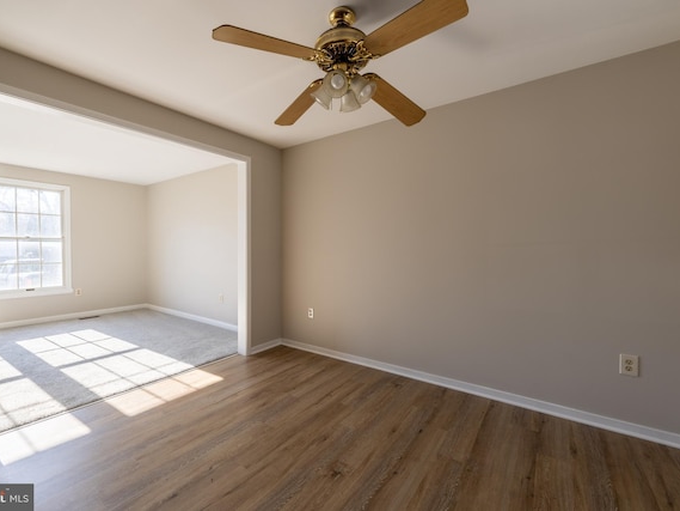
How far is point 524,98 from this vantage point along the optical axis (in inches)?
91.0

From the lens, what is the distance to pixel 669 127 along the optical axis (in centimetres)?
189

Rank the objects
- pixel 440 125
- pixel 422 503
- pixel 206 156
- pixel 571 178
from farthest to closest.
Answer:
1. pixel 206 156
2. pixel 440 125
3. pixel 571 178
4. pixel 422 503

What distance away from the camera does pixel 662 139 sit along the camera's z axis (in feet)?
6.27

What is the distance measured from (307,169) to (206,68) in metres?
1.58

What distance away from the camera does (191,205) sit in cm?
503

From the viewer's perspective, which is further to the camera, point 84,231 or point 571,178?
point 84,231

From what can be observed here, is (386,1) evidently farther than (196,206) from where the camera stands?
No

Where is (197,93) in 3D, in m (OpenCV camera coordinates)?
(-1.11, -1.26, 2.37)

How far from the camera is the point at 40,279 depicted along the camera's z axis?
4753 mm

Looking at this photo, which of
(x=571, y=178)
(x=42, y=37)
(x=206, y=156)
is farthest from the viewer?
(x=206, y=156)

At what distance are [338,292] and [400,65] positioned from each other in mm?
2129

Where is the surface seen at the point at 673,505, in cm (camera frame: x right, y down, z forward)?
(157, 118, 148)

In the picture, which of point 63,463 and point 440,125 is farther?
point 440,125

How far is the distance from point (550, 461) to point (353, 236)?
2.24 metres

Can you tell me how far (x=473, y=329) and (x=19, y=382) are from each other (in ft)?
12.7

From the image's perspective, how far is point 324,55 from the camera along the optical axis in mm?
1523

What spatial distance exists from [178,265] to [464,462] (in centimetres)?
508

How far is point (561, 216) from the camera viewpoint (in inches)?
86.8

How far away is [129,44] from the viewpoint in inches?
70.8

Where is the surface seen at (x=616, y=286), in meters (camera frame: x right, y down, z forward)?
(1.81, 0.20, 2.05)

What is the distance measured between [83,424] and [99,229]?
4.40 m

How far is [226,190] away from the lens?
14.9 feet
